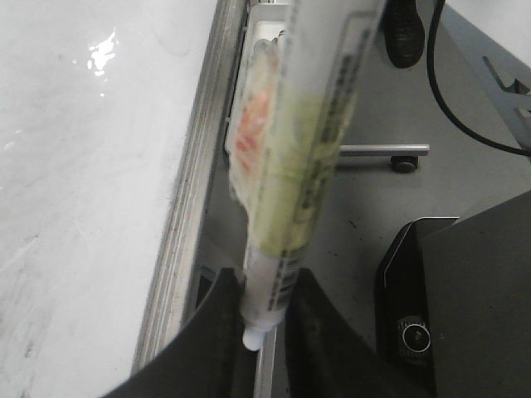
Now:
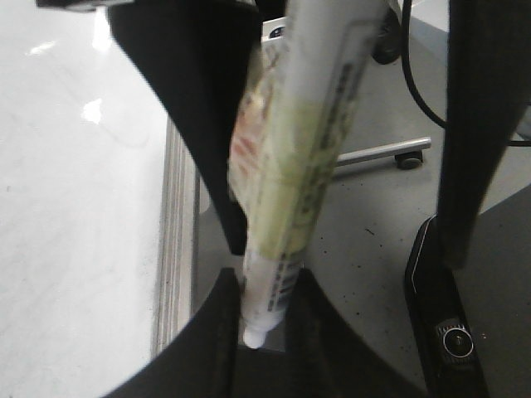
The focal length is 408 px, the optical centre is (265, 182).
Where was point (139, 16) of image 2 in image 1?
moved
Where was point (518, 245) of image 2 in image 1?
[493, 251]
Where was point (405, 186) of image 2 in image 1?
[395, 188]
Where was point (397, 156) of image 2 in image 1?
[393, 157]
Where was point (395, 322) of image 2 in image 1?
[359, 312]
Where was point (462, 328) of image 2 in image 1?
[423, 326]
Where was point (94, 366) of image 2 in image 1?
[112, 231]
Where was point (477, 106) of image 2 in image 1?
moved
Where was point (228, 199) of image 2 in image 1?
moved
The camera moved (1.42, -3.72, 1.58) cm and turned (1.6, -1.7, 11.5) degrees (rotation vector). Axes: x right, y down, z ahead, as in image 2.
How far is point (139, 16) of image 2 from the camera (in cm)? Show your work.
Match in image 1: it moved, so can't triangulate
Depth by eye ≈ 8.9 cm
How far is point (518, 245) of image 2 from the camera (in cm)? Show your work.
Match in image 1: (493, 251)
Lens distortion: small
With the camera's turn undone = (493, 251) rotated by (-1.6, 1.7, -11.5) degrees = (521, 215)
Shift in y = 215 - 245 = -30 px
Pixels from centre = 215 - 182 = 33 px
Depth = (focal length · move down - pixels from centre · move ahead) / shift = (408 · (-3.72) - 33 · 1.58) / (-30) = (-1517.76 - 52.14) / (-30) = -1569.9 / (-30) = 52.3 cm
